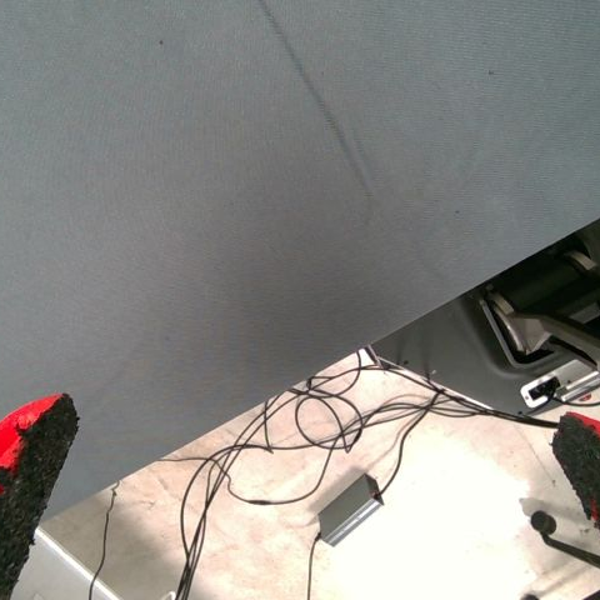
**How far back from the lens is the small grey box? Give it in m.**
1.41m

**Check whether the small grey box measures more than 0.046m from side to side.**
yes

